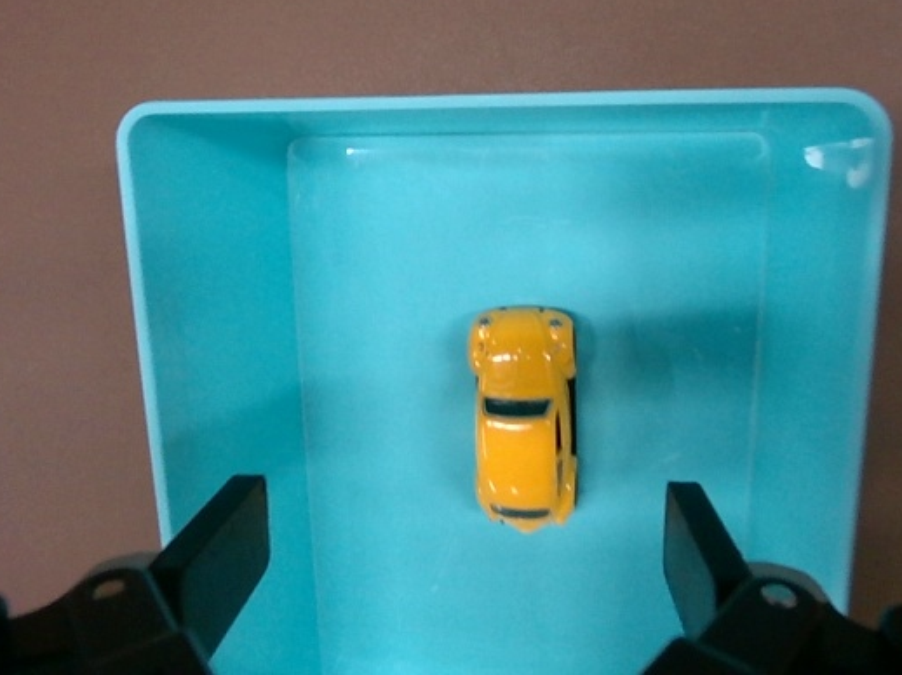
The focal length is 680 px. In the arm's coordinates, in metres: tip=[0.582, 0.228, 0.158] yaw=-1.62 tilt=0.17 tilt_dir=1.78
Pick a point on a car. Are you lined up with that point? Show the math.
Car: at (523, 345)
Going straight down, the gripper lands at: (535, 368)
Error right in the picture ≈ -0.005 m
Error up in the picture ≈ 0.010 m
Picture right, in the arm's axes = (cos(yaw), sin(yaw)) = (cos(-1.62), sin(-1.62)) = (-0.049, -0.999)
Picture up, in the arm's axes = (-sin(yaw), cos(yaw)) = (0.999, -0.049)
Move = error right × picture right + error up × picture up = -0.005 × (-0.049, -0.999) + 0.010 × (0.999, -0.049) = (0.010, 0.005) m
Goal = tip + move = (0.582, 0.228) + (0.010, 0.005) = (0.592, 0.233) m
Distance to move = √(0.010² + 0.005²) = 0.011 m
Lined up (within 0.02 m)? 0.011 < 0.02, so yes
